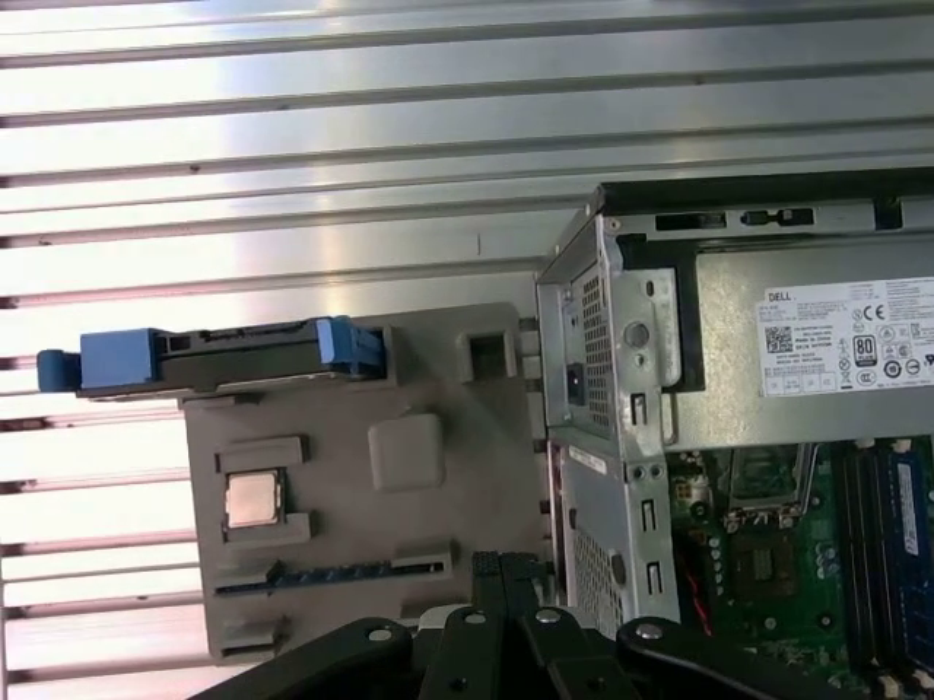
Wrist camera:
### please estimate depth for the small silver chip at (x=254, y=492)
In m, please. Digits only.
0.357

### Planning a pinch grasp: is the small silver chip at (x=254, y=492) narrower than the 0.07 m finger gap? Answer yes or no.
yes

